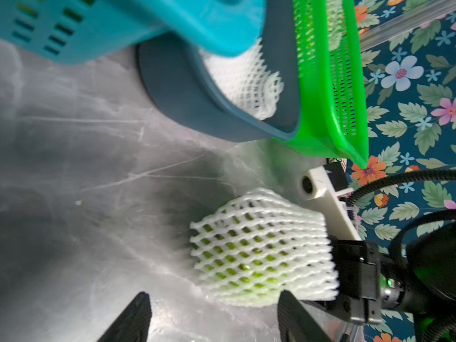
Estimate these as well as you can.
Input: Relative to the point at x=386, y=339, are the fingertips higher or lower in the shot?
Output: higher
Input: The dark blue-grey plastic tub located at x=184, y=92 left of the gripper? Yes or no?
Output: yes
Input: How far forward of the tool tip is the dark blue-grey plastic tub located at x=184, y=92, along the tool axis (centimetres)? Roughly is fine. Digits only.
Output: 8
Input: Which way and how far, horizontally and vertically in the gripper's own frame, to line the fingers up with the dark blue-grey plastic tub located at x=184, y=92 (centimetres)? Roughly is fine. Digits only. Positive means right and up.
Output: [-2, 8]
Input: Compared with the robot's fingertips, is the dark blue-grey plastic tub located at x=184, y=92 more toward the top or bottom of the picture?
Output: top
